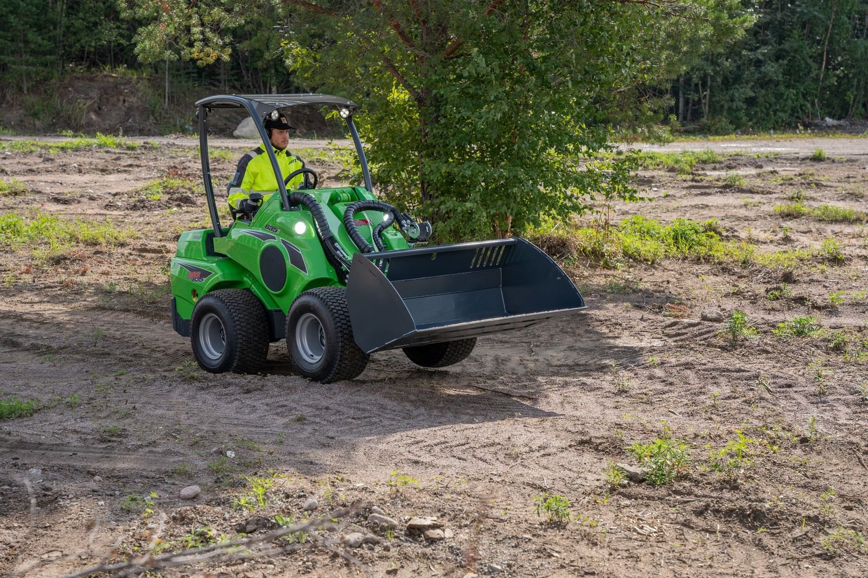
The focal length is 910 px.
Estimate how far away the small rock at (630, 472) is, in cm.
521.5
